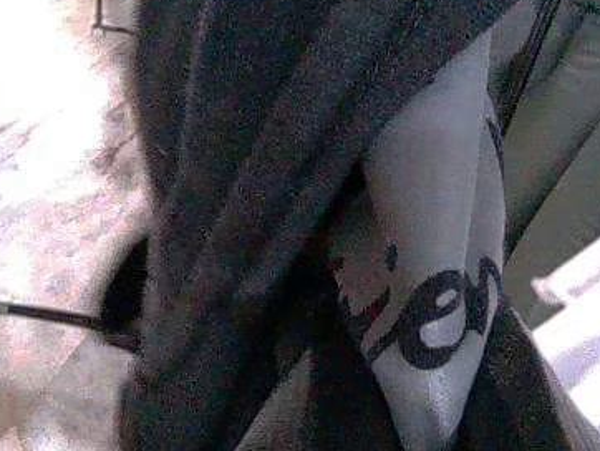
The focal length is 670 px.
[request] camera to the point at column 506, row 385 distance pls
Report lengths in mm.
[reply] 63 mm
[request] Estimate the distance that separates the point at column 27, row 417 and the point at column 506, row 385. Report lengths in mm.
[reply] 902 mm
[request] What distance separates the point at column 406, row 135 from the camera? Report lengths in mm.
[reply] 64 mm
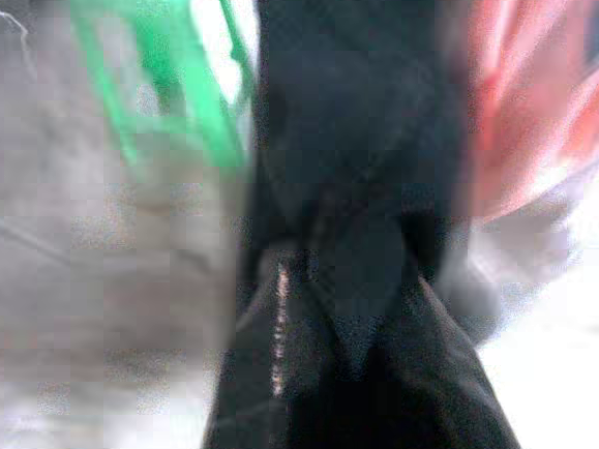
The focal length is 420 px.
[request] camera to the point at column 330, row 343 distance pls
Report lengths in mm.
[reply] 57 mm
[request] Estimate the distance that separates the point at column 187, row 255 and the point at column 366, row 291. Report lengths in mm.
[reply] 927 mm
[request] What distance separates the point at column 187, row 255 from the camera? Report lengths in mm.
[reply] 950 mm
